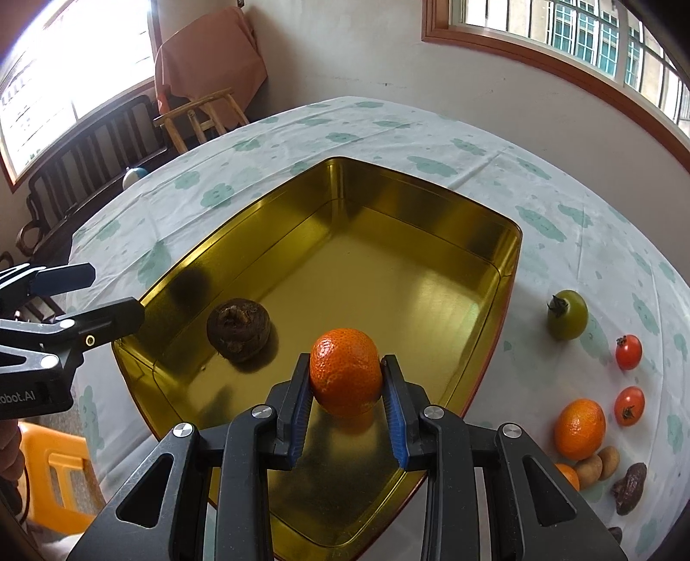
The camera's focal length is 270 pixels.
please estimate depth for the gold tin @ (496, 242)
Options: 24 millimetres | 93 millimetres | 48 millimetres | 180 millimetres
Answer: 180 millimetres
Depth of the mandarin @ (346, 374) from the viewer?
Options: 921 millimetres | 204 millimetres | 96 millimetres | 433 millimetres
Answer: 96 millimetres
How much extra depth does the surface at (211, 356) have over the surface at (337, 409)?
Options: 39 millimetres | 59 millimetres
Answer: 59 millimetres
As seen in the photo, which lies farther from the camera: the surface at (307, 84) or the surface at (429, 465)?
Options: the surface at (429, 465) | the surface at (307, 84)
Answer: the surface at (307, 84)
Next, the distance between the surface at (134, 318) and the gold tin @ (496, 242).
Options: 243 millimetres | 136 millimetres | 432 millimetres | 768 millimetres
Answer: 243 millimetres
Assess if the surface at (358, 188) is at a larger distance from the camera than the surface at (134, 318).
Options: Yes | No
Answer: Yes
How much distance separates the camera from the surface at (329, 313)?
Options: 178 millimetres | 125 millimetres
Answer: 178 millimetres
how far is the mandarin @ (346, 374) from the surface at (337, 409) in real life
Answer: 17 millimetres.
